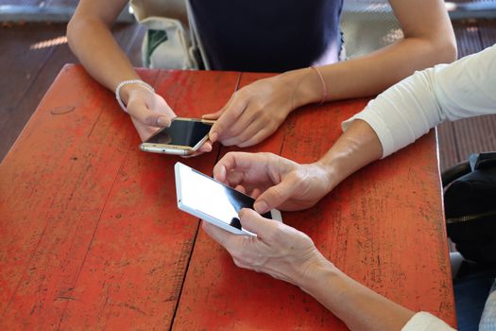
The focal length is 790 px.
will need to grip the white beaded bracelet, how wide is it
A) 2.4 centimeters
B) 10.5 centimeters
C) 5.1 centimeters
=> C) 5.1 centimeters
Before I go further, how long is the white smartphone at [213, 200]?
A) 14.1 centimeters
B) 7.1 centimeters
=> A) 14.1 centimeters
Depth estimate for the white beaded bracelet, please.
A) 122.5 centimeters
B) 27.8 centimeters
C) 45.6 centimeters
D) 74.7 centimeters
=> A) 122.5 centimeters
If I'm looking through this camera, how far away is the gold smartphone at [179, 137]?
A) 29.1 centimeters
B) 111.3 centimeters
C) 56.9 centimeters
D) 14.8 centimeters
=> B) 111.3 centimeters
